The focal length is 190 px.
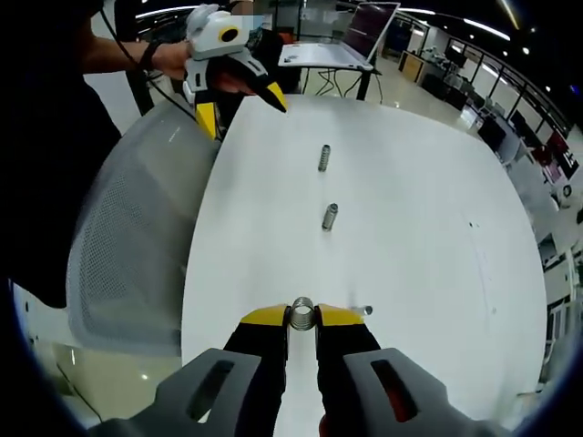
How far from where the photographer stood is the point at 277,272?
0.264 m

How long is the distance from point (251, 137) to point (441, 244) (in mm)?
463

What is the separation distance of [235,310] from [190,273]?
0.091m

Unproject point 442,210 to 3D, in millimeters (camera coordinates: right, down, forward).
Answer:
(312, -26, 335)

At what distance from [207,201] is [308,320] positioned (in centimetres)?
28.3

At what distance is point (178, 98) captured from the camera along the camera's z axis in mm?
276

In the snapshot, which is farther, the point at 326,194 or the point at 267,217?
the point at 326,194

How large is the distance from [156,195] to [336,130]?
16.72 inches

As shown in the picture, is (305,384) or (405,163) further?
(405,163)

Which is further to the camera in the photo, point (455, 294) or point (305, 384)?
point (455, 294)

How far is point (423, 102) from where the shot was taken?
8.154ft

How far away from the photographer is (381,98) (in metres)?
2.192

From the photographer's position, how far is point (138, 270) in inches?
8.83

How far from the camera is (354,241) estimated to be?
292 mm

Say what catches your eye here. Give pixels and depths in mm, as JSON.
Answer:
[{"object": "spring", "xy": [302, 314], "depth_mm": 114}, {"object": "bare pin", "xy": [364, 309], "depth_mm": 192}]

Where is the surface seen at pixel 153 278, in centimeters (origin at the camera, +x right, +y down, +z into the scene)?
(-24.2, 9.3, 24.5)

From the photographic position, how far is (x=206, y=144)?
1.200 ft

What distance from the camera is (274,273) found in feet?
0.863
